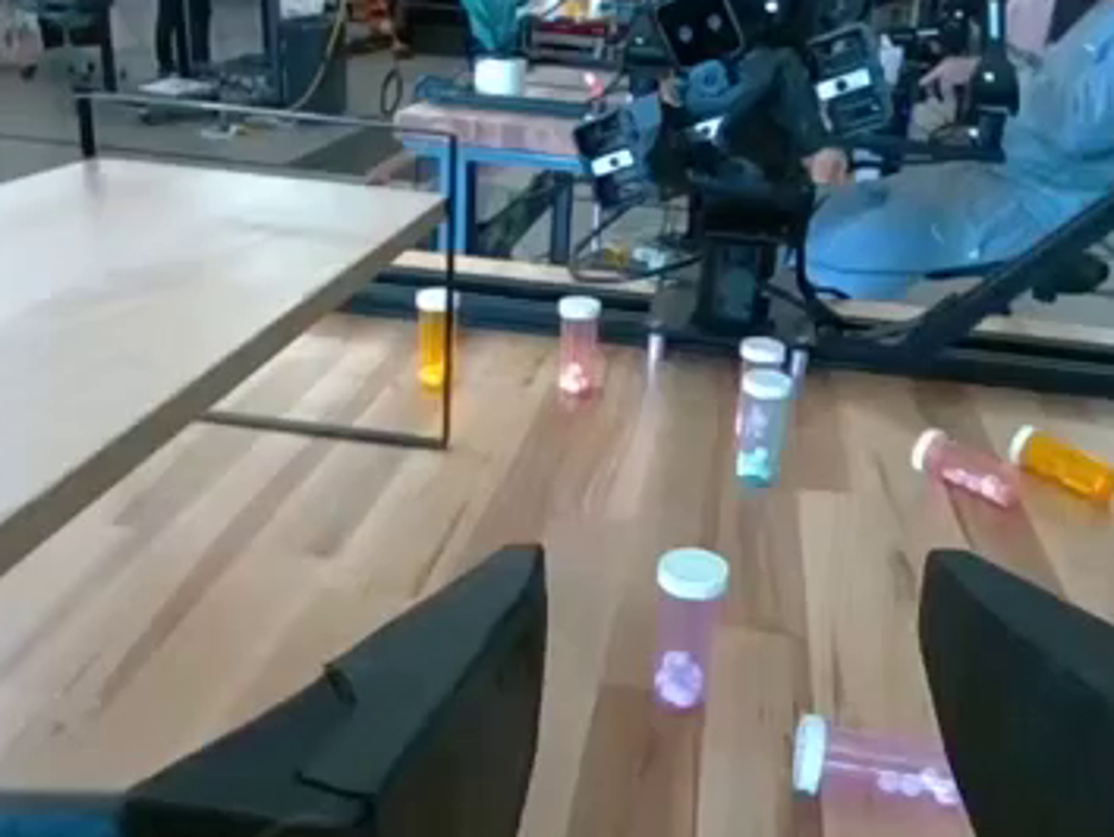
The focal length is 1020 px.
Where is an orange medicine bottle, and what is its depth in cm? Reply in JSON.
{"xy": [1049, 457], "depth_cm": 61.3}
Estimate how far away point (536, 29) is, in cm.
209.3
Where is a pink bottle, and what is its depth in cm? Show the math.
Pixel: (958, 464)
Edges: (918, 446), (1016, 489)
Apparent size = √((1016 - 918)² + (489 - 446)²) = 107 px
True size ≈ 6.1 cm
Depth = focal length × true size / apparent size = 1020 × 6.1 / 107 = 58.1 cm
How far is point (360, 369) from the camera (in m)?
0.684
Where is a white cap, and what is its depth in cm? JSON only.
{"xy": [693, 574], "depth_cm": 37.9}
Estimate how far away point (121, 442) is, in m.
0.258
